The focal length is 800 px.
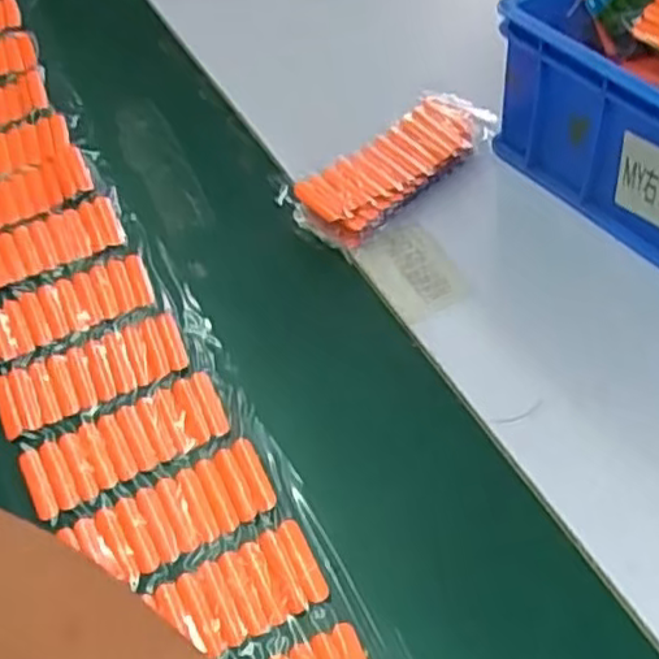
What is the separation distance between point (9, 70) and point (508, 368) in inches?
26.05

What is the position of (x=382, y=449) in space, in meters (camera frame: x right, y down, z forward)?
(0.044, 0.099, 0.650)

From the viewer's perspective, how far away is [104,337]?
26.90 inches

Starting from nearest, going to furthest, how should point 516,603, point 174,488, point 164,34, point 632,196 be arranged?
point 516,603, point 174,488, point 632,196, point 164,34

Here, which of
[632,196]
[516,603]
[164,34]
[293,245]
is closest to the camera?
[516,603]

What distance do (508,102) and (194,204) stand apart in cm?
31.2

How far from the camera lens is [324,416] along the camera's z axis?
0.70 m

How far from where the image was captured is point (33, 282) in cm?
72.6

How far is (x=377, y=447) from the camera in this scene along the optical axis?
65.4cm

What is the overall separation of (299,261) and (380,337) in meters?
0.12

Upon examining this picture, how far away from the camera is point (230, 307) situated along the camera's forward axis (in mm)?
780

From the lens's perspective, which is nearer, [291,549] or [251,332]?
[291,549]

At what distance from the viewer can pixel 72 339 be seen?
0.69 m

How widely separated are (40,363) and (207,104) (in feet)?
1.14

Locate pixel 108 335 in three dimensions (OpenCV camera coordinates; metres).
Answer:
(-0.184, 0.007, 0.682)

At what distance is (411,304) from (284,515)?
20.9 cm

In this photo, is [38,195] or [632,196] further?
[38,195]

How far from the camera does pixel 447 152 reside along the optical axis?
74.1cm

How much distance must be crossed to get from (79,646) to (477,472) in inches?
13.68

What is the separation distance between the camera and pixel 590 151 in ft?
2.23

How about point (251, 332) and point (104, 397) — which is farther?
point (251, 332)

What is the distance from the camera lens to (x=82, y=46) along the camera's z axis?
1026 mm

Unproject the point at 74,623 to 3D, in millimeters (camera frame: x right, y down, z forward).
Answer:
(-98, 114, 305)
